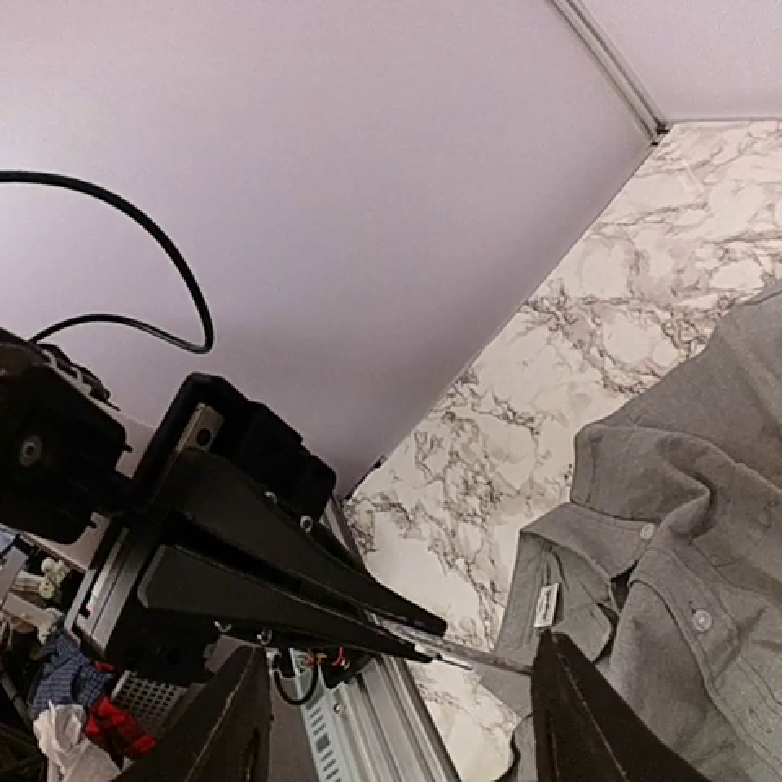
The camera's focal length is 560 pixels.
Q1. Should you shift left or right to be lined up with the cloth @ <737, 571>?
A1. right

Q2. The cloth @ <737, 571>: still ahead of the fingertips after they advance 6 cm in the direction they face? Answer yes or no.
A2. Yes.

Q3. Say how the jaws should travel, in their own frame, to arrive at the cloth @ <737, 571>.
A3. Right 21.1 cm, then down 13.8 cm, then forward 14.6 cm.

